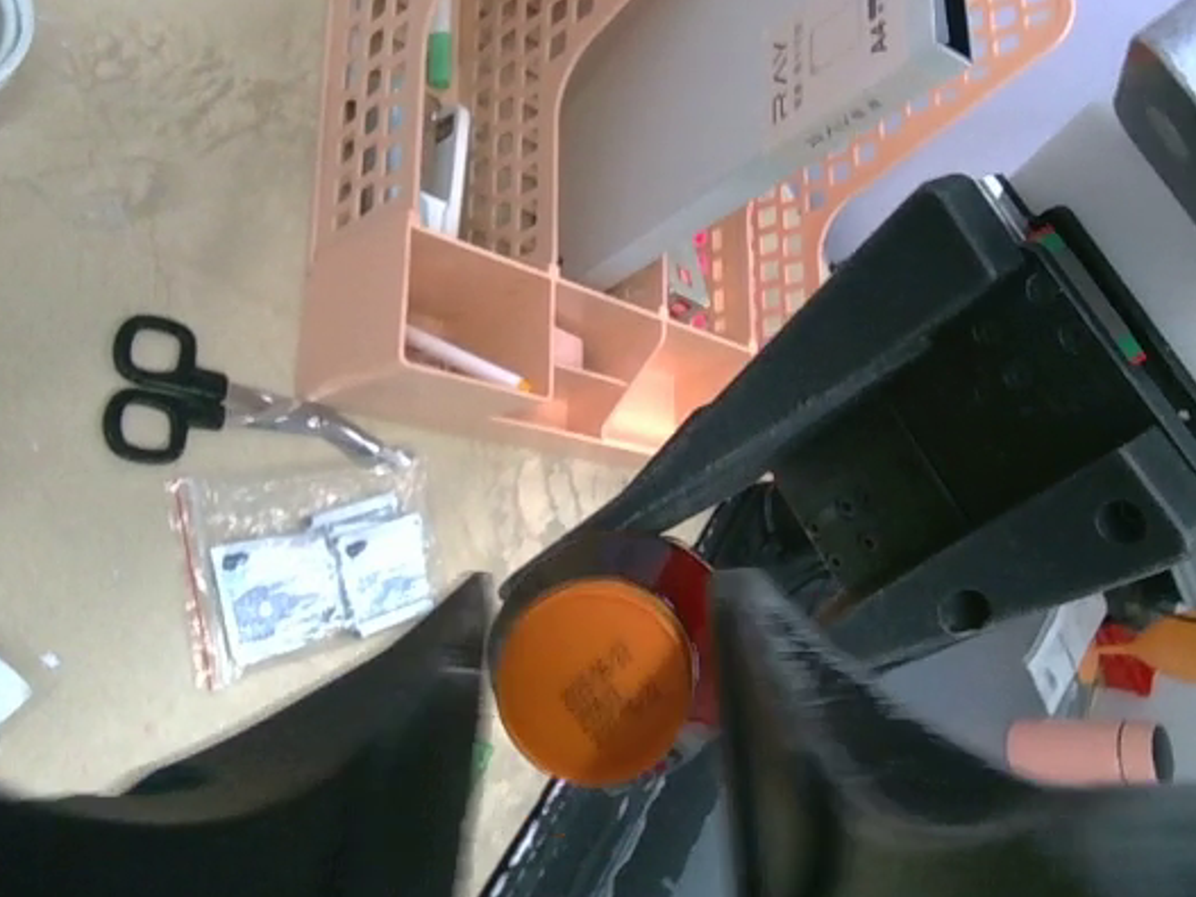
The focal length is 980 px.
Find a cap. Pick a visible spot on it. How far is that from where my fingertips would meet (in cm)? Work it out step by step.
Where the fingertips would meet: at (619, 590), depth ≈ 14.8 cm
Cap: at (598, 659), depth ≈ 14.2 cm
Forward = object depth - fingertip depth = 14.2 - 14.8 = -0.6 cm
Right of the fingertips ≈ -0.3 cm
Down from the fingertips ≈ 0.9 cm
Total distance = sqrt(forward^2 + right^2 + down^2) = sqrt((-0.6)^2 + (-0.3)^2 + 0.9^2) = 1.1 cm
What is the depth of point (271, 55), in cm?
47.7
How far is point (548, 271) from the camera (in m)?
0.473
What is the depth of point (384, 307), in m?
0.416
